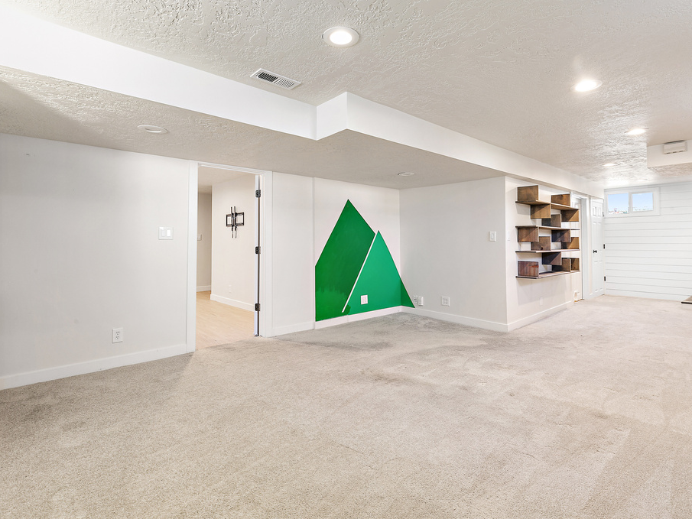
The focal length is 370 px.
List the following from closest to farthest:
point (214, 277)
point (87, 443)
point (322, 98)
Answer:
point (87, 443) → point (322, 98) → point (214, 277)

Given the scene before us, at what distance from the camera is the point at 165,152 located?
3.64m

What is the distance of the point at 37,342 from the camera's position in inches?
123

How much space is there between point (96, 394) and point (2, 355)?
886 millimetres

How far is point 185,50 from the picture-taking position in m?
2.31

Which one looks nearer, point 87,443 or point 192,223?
point 87,443

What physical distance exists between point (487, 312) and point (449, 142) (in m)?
2.47

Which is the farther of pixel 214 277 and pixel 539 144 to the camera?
pixel 214 277

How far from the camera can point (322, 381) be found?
3.14 meters

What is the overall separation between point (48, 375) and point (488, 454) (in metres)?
3.48

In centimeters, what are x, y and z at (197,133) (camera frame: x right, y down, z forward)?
(-121, -103, 306)

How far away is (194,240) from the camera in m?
4.01

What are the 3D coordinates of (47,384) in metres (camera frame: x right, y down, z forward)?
(-2.46, 1.03, 3.08)

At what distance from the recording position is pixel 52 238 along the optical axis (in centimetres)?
320

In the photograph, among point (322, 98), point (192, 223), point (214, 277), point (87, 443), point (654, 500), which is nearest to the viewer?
point (654, 500)

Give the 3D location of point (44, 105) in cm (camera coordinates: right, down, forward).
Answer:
(-197, -101, 244)

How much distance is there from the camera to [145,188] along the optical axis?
145 inches

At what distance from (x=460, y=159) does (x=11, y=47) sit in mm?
3634

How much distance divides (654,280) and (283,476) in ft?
28.2

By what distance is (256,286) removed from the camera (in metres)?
4.66

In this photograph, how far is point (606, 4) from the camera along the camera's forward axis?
186 centimetres

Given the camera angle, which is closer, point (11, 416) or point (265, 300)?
point (11, 416)

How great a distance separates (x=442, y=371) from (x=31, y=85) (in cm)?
358
